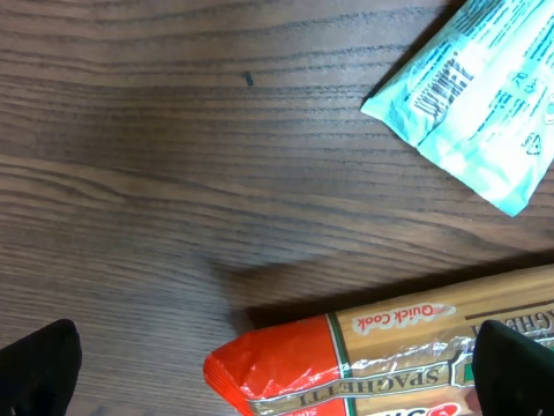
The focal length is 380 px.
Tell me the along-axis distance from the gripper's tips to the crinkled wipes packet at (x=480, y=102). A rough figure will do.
The crinkled wipes packet at (x=480, y=102): 9 cm.
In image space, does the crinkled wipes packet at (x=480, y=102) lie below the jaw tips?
No.
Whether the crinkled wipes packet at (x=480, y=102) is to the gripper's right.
Yes
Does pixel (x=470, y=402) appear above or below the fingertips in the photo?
In the photo, pixel (x=470, y=402) is below the fingertips.
